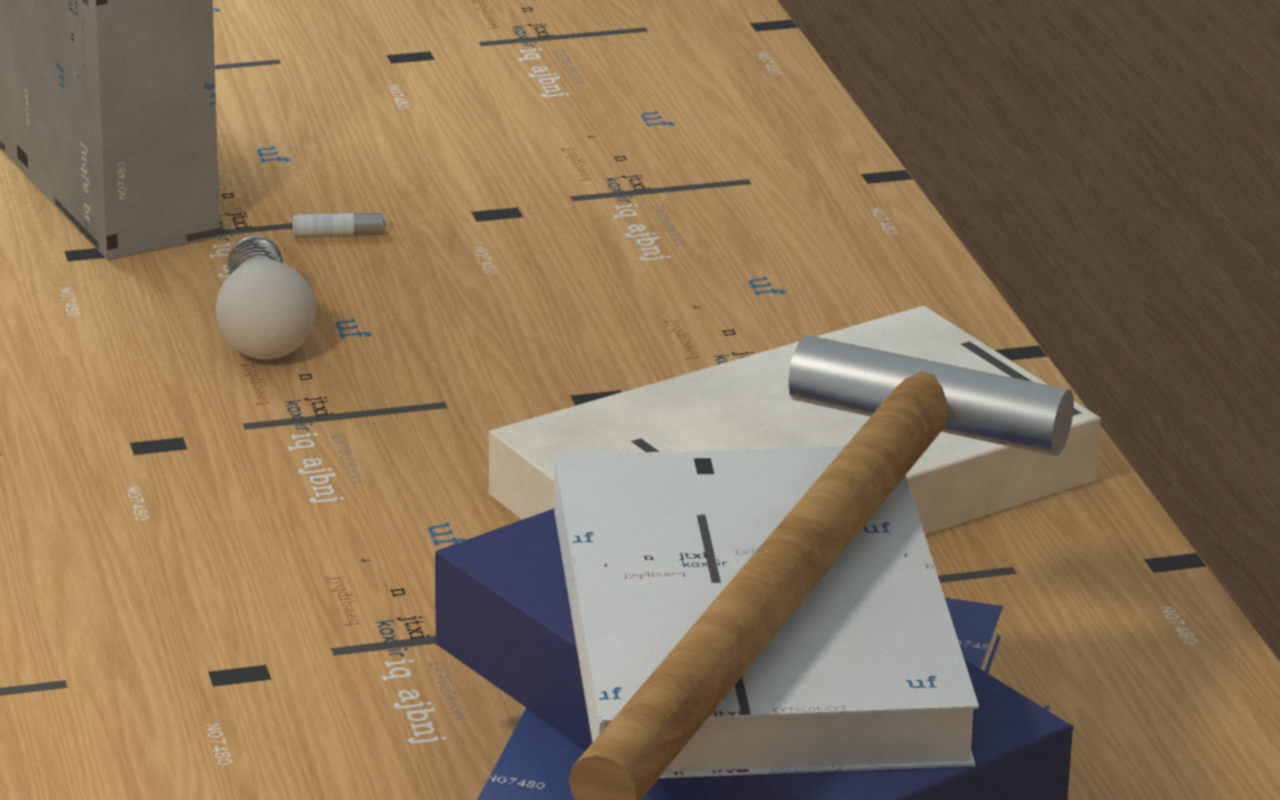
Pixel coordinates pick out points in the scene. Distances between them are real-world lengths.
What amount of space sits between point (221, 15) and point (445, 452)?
1.693ft

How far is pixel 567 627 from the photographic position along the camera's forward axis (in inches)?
64.67

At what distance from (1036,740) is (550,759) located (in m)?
0.19

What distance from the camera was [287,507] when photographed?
1897 millimetres

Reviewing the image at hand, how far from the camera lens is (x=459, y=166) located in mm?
2213

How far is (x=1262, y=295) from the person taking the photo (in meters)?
4.21

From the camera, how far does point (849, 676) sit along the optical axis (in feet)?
5.14

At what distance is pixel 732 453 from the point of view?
1714 mm

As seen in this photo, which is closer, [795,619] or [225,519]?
[795,619]

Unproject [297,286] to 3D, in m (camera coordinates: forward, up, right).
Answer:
(2.002, 0.052, -0.156)

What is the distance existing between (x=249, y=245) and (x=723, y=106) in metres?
0.34

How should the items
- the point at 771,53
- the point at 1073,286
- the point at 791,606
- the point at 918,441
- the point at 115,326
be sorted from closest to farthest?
the point at 791,606
the point at 918,441
the point at 115,326
the point at 771,53
the point at 1073,286

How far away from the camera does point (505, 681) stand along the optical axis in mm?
1678

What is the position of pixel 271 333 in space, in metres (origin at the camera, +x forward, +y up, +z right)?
(1.996, 0.030, -0.167)

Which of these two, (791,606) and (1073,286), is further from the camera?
(1073,286)

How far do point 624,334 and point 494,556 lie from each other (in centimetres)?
37.5

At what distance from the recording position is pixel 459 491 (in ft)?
6.27
